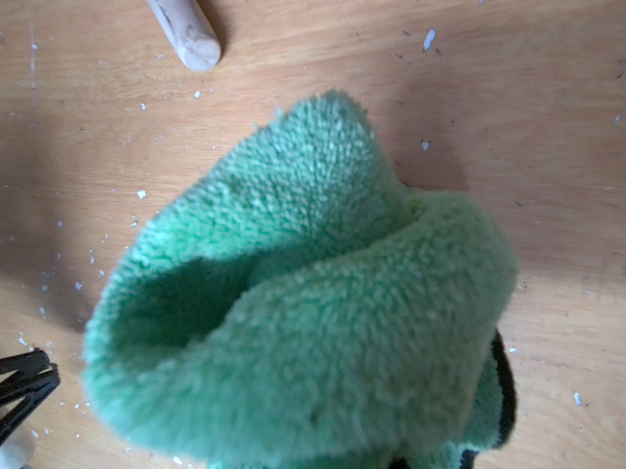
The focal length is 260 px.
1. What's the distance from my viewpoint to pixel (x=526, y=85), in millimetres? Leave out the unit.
110
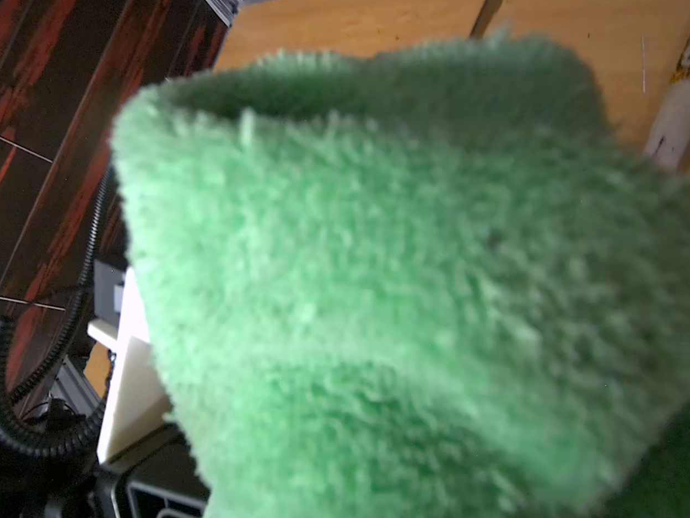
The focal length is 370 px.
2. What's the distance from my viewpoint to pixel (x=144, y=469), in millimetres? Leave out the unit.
131
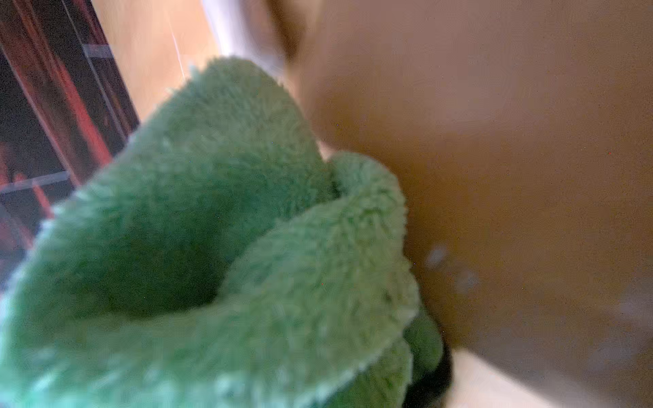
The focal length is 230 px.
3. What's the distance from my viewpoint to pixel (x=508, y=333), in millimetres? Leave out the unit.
68
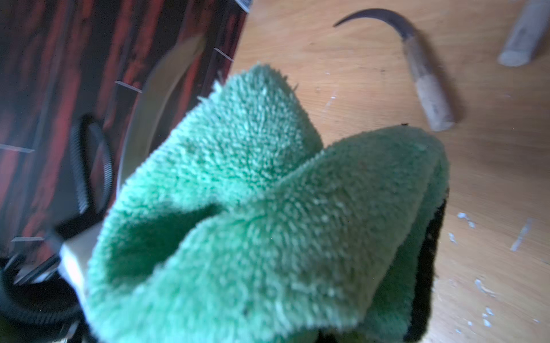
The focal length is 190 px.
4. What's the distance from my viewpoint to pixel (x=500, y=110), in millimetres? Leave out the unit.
204
